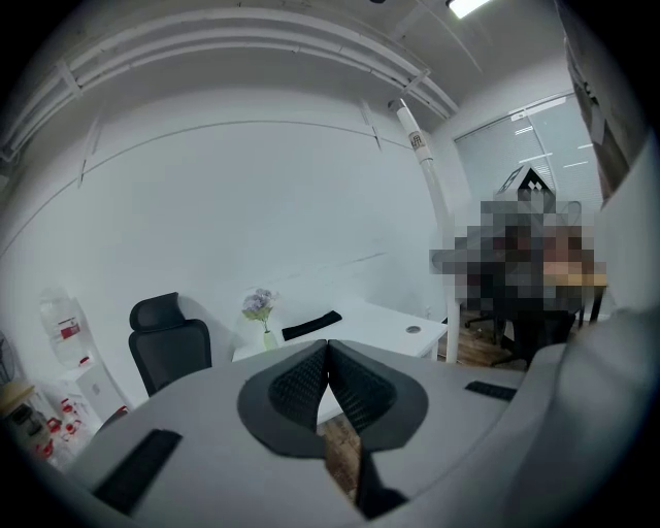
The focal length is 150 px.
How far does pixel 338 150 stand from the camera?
1028mm

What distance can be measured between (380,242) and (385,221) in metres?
0.192

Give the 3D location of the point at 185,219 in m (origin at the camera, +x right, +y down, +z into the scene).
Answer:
(-0.763, -0.238, 0.641)

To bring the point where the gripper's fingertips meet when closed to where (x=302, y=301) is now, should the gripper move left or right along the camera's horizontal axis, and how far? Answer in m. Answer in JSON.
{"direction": "left", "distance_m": 0.160}

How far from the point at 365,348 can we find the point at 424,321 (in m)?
0.729

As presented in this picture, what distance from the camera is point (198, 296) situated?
2.210 ft

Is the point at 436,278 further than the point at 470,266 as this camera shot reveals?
Yes

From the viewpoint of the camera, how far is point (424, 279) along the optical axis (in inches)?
54.99

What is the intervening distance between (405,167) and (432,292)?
1.335m

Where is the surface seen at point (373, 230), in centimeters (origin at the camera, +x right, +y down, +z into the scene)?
(34.5, -25.1, 113.4)

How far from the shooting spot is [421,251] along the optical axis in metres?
1.380

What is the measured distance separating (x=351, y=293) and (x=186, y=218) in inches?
43.10

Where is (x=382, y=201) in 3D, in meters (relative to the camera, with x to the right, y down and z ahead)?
(0.439, -0.506, 1.179)

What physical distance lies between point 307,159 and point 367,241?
2.338 ft

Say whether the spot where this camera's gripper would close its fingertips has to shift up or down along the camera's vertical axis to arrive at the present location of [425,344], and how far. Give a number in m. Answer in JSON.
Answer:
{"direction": "down", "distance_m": 0.251}

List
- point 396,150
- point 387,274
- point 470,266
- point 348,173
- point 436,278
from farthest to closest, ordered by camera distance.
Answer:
1. point 436,278
2. point 396,150
3. point 387,274
4. point 348,173
5. point 470,266

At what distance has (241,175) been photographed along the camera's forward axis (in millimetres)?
763

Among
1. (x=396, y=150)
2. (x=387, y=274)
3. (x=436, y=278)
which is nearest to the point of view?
(x=387, y=274)

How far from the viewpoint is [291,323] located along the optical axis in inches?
34.50

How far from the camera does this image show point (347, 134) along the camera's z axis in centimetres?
106.8

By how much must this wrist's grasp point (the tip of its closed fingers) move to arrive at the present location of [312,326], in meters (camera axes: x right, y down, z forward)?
(-0.095, 0.310, 0.750)

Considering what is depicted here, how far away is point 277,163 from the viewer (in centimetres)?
84.9

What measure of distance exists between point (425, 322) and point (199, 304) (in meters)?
1.138

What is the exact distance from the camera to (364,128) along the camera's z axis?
115.3 cm

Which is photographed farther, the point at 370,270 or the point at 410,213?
the point at 410,213

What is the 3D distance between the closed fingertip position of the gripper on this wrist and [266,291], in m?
0.627

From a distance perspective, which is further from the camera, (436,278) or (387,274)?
(436,278)
